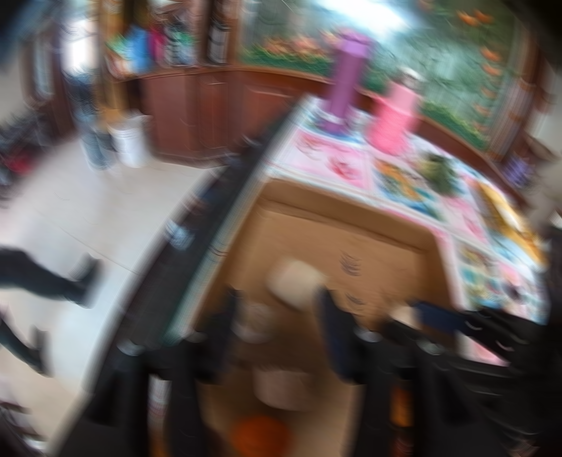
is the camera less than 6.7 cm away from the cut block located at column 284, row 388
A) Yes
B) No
B
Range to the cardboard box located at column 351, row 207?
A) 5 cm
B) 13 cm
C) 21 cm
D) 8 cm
C
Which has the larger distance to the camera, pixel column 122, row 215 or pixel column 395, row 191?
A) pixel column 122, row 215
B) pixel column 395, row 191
A
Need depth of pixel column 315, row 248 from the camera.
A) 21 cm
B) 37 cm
A
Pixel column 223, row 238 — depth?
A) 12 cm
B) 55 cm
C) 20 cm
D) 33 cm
C
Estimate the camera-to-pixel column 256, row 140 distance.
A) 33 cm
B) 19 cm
A
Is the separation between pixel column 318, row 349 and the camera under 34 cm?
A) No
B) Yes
B
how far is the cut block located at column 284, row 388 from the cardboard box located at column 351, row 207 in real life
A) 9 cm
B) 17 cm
B
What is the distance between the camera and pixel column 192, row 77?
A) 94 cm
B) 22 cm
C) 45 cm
A
